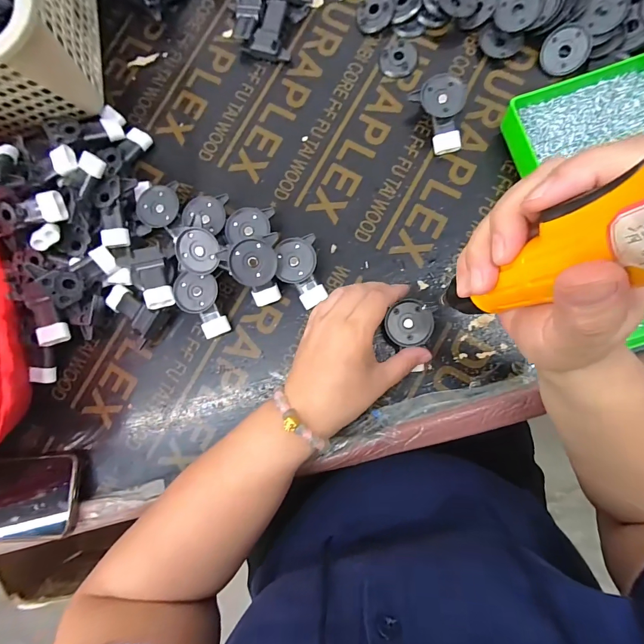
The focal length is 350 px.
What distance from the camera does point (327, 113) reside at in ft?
1.27

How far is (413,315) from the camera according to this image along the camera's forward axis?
322 mm

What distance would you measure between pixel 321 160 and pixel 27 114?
0.29 metres

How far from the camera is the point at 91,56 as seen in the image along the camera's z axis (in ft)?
1.24

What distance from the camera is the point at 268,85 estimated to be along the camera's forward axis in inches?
15.74

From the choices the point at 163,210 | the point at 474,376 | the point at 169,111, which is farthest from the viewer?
the point at 169,111

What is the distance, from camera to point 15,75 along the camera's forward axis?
1.033ft

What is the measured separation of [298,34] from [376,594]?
1.730 ft

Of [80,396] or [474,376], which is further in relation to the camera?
[80,396]

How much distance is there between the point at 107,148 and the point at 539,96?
43.7 centimetres

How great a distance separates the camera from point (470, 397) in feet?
1.07

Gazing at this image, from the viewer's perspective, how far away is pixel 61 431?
1.227 feet

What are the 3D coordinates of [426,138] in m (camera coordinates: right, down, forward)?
(0.110, -0.192, 0.369)

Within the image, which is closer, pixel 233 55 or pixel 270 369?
pixel 270 369

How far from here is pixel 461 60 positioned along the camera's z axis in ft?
1.24

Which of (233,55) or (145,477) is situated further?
(233,55)

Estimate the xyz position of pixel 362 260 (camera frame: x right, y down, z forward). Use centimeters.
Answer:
(4.2, -6.2, 35.9)

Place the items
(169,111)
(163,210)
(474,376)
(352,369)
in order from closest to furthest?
(352,369) → (474,376) → (163,210) → (169,111)

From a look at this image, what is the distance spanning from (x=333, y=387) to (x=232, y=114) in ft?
1.07

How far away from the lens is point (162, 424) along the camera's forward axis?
35.7cm

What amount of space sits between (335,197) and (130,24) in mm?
323

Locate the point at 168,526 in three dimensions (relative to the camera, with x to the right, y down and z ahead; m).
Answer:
(-0.121, 0.162, 0.277)

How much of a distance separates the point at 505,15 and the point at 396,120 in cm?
14.9
